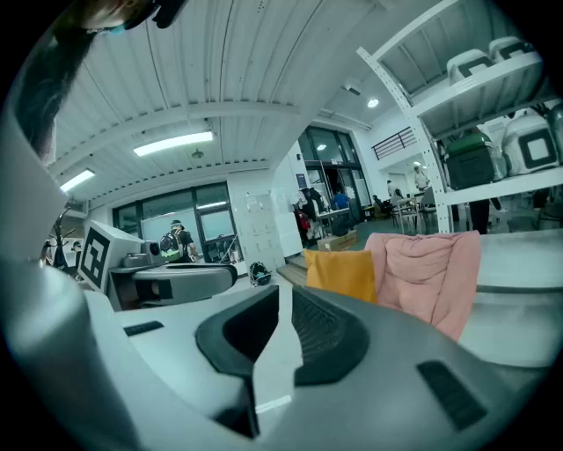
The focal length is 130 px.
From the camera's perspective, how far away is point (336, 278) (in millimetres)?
566

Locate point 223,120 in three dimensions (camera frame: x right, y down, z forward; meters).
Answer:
(-0.956, -1.586, 1.625)

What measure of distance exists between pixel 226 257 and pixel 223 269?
3318mm

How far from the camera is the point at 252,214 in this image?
9.284 feet

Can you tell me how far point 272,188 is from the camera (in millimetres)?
3321

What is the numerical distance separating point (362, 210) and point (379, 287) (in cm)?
492.6

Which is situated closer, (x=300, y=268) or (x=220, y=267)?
(x=220, y=267)

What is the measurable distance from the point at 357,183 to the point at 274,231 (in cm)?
407.4

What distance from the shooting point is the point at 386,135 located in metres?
4.113

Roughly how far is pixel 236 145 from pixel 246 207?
4.280ft

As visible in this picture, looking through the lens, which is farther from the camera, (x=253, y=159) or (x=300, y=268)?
(x=253, y=159)

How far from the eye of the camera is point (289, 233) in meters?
3.033

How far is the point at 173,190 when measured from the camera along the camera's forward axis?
280.3 centimetres

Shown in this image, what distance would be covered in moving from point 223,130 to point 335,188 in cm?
394.9

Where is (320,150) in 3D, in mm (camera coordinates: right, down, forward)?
(1274, -2716, 4475)

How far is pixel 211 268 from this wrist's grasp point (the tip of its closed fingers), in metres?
0.064

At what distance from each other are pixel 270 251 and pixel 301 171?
2.440m

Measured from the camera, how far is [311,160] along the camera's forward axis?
13.899 ft

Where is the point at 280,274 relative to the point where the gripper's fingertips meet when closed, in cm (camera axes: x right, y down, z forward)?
(-11.6, 99.0, 251.5)

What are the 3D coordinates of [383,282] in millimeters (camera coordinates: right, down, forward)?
(551, 332, 615)

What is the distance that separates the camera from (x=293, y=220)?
309.7 centimetres

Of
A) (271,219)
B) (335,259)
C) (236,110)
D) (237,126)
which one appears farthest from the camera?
(271,219)

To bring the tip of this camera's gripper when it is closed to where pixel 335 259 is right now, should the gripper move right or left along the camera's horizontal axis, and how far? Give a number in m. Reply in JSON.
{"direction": "right", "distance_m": 0.252}

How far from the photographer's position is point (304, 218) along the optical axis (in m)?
3.302

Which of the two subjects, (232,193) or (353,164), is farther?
(353,164)

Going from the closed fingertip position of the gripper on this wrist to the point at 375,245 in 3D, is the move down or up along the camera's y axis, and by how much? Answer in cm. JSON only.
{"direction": "down", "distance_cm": 8.1}

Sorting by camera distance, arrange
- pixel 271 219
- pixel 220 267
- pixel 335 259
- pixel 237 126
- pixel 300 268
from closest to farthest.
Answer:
pixel 220 267
pixel 335 259
pixel 237 126
pixel 300 268
pixel 271 219
